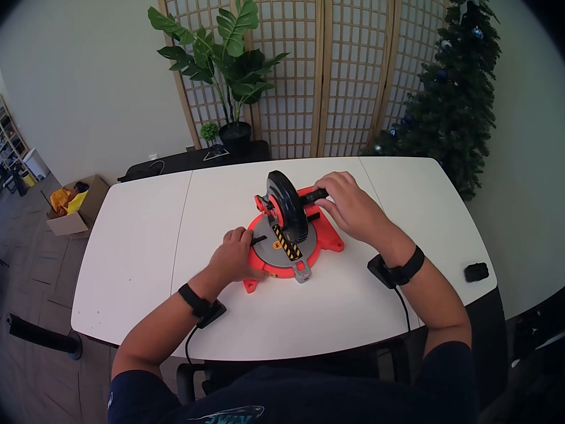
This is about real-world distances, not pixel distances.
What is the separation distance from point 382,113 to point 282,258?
1272 mm

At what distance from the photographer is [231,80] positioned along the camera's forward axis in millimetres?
842

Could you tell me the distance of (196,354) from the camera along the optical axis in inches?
15.18

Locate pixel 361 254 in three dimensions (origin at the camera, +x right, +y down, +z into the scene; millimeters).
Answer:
(200, 105, 516)

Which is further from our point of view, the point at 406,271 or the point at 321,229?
the point at 321,229

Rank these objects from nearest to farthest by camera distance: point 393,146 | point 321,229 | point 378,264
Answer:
point 378,264 → point 321,229 → point 393,146

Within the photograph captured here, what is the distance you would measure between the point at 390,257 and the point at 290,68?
1.084 m

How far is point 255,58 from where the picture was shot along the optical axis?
91.0 centimetres

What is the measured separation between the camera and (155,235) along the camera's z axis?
785 millimetres

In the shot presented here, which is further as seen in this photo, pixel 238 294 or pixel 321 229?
pixel 321 229

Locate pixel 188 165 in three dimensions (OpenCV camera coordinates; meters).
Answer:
(-0.550, -0.277, 1.165)

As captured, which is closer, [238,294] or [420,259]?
[420,259]

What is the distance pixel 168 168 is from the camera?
1192mm

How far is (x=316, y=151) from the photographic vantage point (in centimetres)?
142.0

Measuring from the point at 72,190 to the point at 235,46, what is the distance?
1889mm

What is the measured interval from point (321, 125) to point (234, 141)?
550 millimetres

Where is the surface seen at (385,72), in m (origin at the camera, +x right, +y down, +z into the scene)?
(0.639, -0.847, 1.007)

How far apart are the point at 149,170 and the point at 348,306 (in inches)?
52.21

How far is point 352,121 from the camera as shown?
4.171ft

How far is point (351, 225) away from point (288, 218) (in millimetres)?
109

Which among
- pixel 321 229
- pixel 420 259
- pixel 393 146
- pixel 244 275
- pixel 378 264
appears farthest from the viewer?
pixel 393 146

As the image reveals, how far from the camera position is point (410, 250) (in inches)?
11.77

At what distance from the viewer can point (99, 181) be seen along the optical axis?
1257 millimetres
